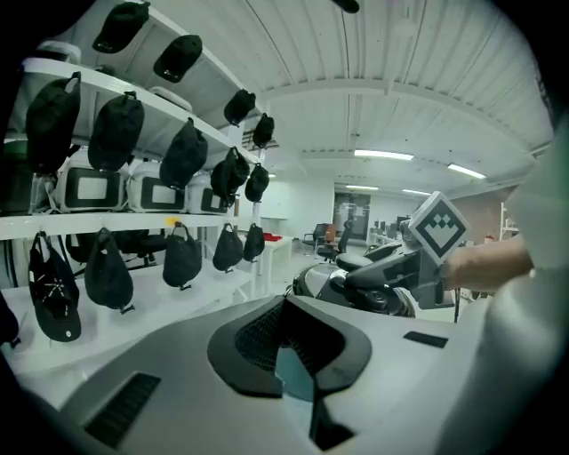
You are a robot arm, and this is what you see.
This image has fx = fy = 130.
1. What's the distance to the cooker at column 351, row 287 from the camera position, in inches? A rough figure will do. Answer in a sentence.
From where the picture was taken, the cooker at column 351, row 287 is about 8 inches away.
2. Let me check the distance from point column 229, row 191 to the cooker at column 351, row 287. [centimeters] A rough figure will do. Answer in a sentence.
In the real scene, point column 229, row 191 and the cooker at column 351, row 287 are separated by 67 centimeters, point to point.
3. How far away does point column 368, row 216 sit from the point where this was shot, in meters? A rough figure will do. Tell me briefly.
Point column 368, row 216 sits 4.43 meters from the camera.
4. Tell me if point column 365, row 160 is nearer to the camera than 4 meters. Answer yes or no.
Yes
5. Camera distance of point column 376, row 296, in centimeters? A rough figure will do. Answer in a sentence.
Looking through the camera, point column 376, row 296 is about 16 centimeters away.
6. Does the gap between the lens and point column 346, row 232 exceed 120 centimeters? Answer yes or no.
Yes
